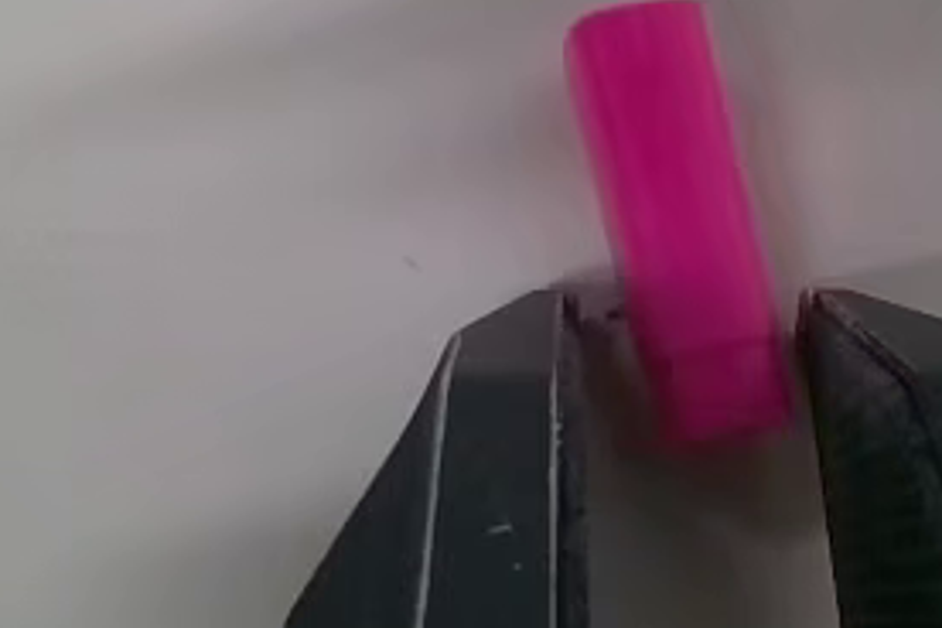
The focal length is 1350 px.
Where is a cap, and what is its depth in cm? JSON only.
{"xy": [663, 192], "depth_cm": 9.2}
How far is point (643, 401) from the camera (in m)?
0.101
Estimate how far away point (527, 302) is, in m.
0.089
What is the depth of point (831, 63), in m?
0.104
